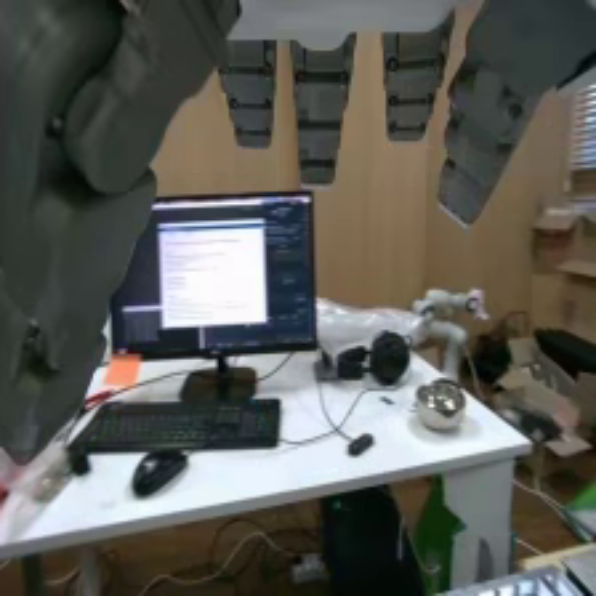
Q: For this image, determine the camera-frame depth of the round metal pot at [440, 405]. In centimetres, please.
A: About 80.8 cm.
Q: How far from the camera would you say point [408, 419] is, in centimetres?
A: I'd estimate 85.2 cm.
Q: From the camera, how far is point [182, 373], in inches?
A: Somewhere near 43.5 in.
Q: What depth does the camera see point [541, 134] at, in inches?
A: It's roughly 117.6 in from the lens.
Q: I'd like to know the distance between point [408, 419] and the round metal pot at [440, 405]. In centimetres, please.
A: Somewhere around 8.0 cm.
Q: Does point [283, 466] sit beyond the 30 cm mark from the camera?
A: Yep
